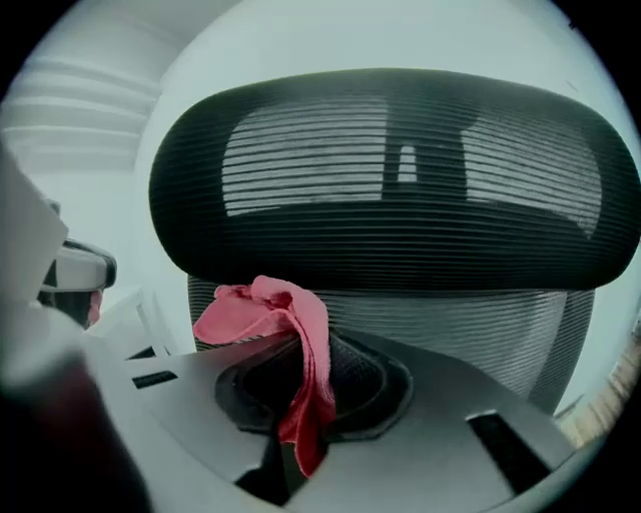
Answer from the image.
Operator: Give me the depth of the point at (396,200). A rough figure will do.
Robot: 3 in
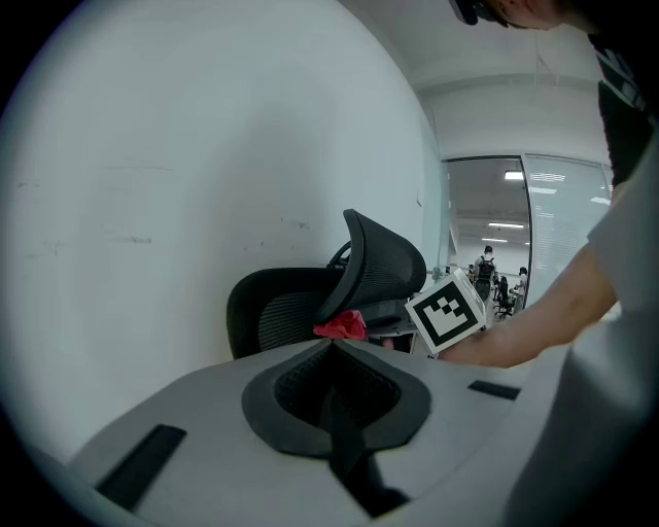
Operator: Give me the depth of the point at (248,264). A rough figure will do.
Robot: 10 in
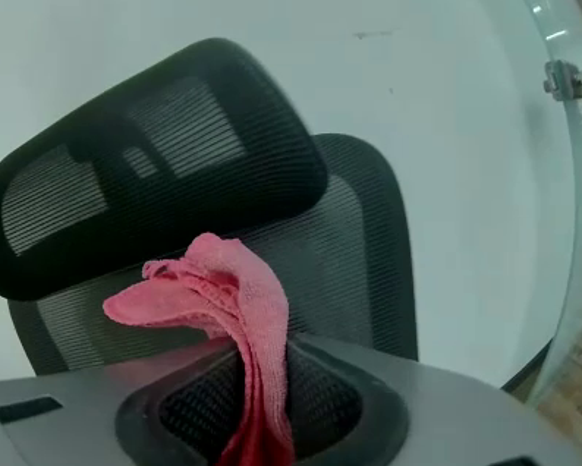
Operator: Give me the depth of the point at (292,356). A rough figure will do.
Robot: 4 in
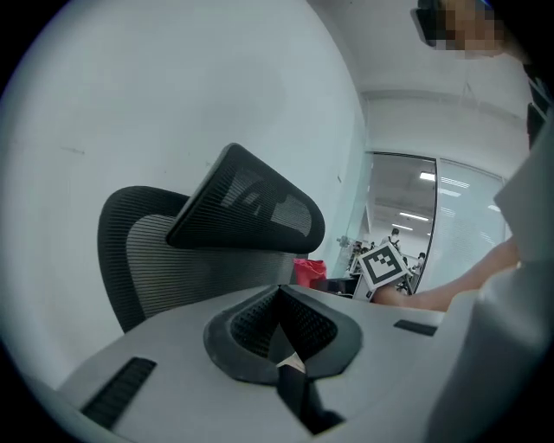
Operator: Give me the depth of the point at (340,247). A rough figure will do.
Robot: 34 in
